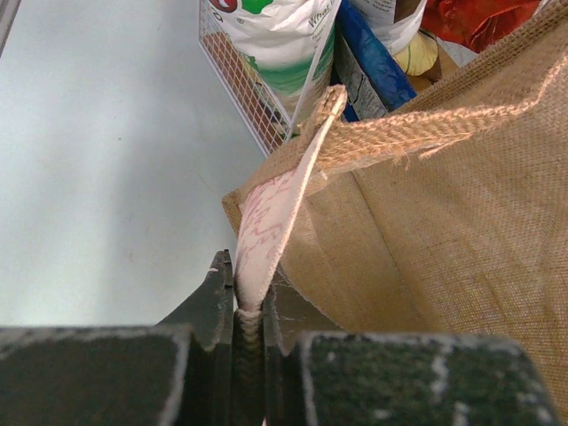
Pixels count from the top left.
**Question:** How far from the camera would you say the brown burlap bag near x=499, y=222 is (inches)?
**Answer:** 10.4in

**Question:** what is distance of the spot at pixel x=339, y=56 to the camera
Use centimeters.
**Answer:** 36.9cm

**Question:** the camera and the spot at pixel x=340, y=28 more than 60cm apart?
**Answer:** no

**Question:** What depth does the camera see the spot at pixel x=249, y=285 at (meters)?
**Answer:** 0.105m

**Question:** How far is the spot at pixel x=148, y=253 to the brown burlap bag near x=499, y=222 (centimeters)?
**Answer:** 28.5cm

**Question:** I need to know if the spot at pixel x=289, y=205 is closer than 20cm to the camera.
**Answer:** yes

